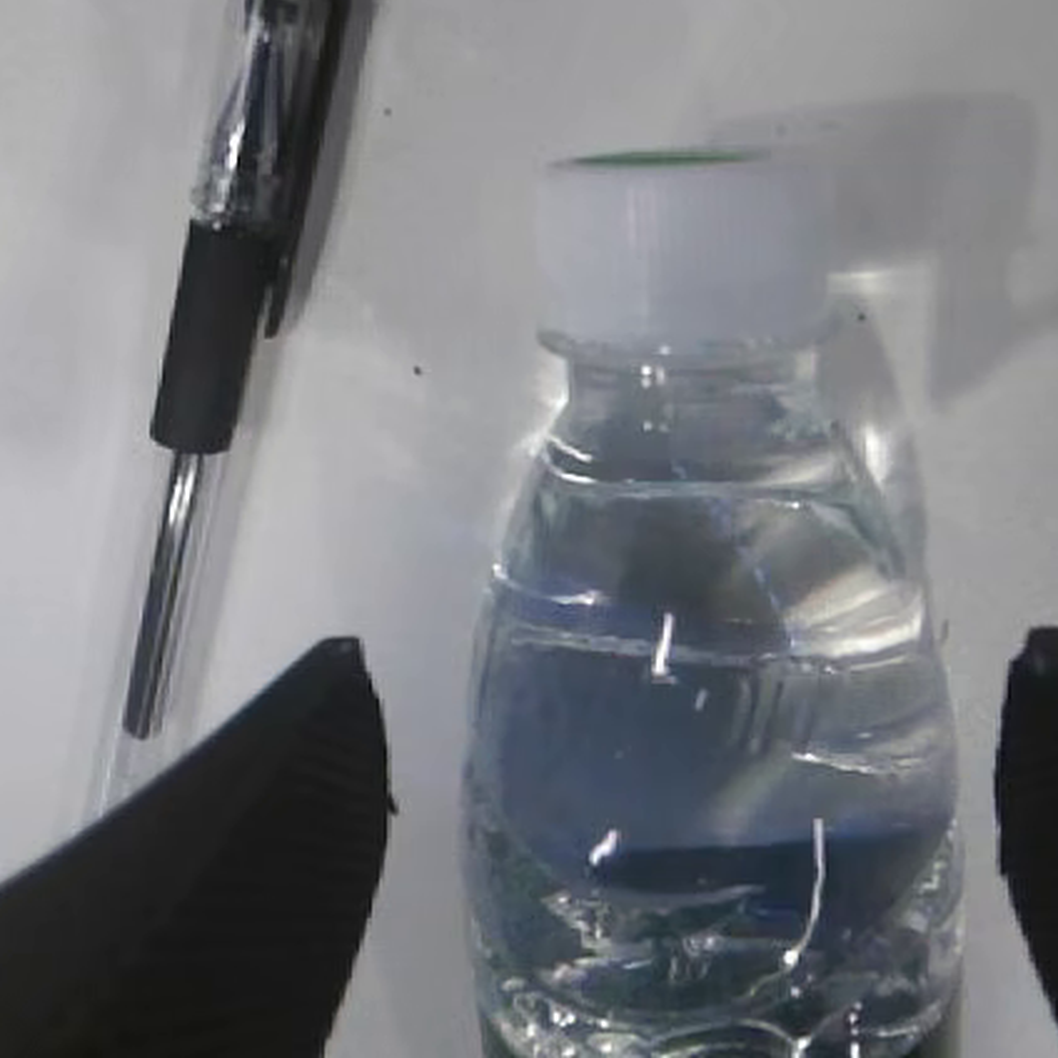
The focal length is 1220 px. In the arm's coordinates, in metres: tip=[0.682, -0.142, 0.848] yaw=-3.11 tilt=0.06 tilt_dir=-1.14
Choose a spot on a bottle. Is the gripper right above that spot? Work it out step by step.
Bottle: at (709, 772)
Going straight down, the gripper lands at: (685, 476)
Error right in the image: about 0.003 m
Error up in the image: about -0.034 m
Image right, in the arm's axes = (cos(yaw), sin(yaw)) = (cos(-3.11), sin(-3.11)) = (-1.000, -0.032)
Image up, in the arm's axes = (-sin(yaw), cos(yaw)) = (0.032, -1.000)
Move = error right * image right + error up * image up = 0.003 * (-1.000, -0.032) + (-0.034) * (0.032, -1.000) = (-0.004, 0.034) m
Target = tip + move = (0.682, -0.142) + (-0.004, 0.034) = (0.678, -0.108) m
Distance to move = sqrt((-0.004)^2 + 0.034^2) = 0.034 m
Lined up (within 0.02 m)? 0.034 >= 0.02, so no
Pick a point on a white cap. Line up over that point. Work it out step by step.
White cap: at (672, 248)
Going straight down, the gripper lands at: (685, 476)
Error right in the image: about -0.002 m
Error up in the image: about 0.030 m
Image right, in the arm's axes = (cos(yaw), sin(yaw)) = (cos(-3.11), sin(-3.11)) = (-1.000, -0.032)
Image up, in the arm's axes = (-sin(yaw), cos(yaw)) = (0.032, -1.000)
Move = error right * image right + error up * image up = -0.002 * (-1.000, -0.032) + 0.030 * (0.032, -1.000) = (0.003, -0.030) m
Target = tip + move = (0.682, -0.142) + (0.003, -0.030) = (0.685, -0.172) m
Distance to move = sqrt(0.003^2 + (-0.030)^2) = 0.030 m
Lined up to begin with (within 0.02 m)? 0.030 >= 0.02, so no
